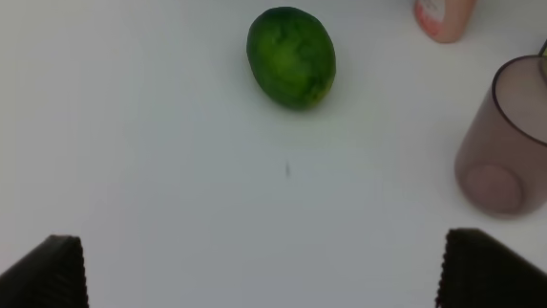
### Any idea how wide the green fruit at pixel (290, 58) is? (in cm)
About 6.3 centimetres.

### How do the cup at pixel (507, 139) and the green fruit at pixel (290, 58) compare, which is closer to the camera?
Looks like the cup.

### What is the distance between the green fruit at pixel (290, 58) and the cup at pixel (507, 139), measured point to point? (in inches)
It's about 6.1 inches.

